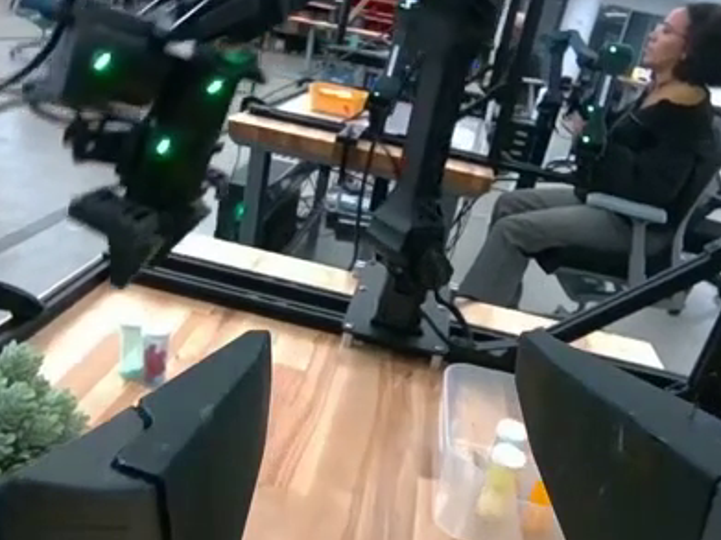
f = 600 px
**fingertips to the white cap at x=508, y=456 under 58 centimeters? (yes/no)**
Yes.

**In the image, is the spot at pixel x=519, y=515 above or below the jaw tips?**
Below.

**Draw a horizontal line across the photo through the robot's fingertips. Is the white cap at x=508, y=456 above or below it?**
Below.

